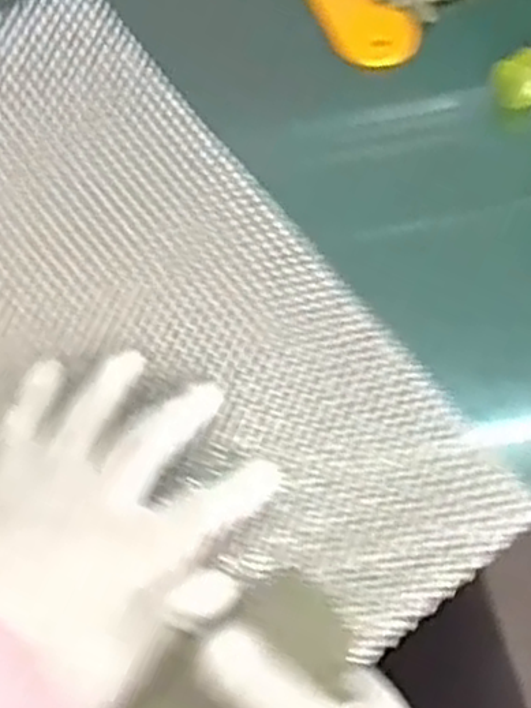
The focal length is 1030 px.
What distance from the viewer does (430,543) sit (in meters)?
0.42

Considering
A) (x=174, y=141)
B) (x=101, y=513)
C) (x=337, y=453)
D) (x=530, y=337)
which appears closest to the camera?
(x=101, y=513)

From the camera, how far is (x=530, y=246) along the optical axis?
111.9 centimetres

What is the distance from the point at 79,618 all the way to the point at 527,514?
0.596ft

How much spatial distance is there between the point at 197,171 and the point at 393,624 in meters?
0.22

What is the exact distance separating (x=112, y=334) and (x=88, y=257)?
3.9 cm

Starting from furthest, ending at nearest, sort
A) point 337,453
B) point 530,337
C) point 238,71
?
1. point 530,337
2. point 238,71
3. point 337,453

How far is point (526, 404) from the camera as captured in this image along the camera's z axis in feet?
3.77

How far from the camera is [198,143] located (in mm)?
482

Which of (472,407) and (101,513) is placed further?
(472,407)

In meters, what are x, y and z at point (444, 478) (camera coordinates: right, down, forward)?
(0.075, 0.052, 0.430)

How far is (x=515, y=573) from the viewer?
3.873ft

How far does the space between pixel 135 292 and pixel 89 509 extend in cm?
11.1

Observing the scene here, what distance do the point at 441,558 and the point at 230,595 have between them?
8.7cm

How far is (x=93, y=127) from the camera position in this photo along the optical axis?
481 millimetres

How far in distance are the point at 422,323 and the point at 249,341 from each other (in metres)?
0.78

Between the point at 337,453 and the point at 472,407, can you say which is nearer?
the point at 337,453

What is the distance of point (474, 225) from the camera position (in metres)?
1.15

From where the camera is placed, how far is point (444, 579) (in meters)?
0.41

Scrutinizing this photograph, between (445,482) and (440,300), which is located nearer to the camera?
(445,482)

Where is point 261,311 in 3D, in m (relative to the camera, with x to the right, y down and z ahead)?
(-0.002, -0.019, 0.457)

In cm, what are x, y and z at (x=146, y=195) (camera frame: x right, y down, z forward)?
(-5.4, -7.2, 47.5)

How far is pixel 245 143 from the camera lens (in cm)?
106.7
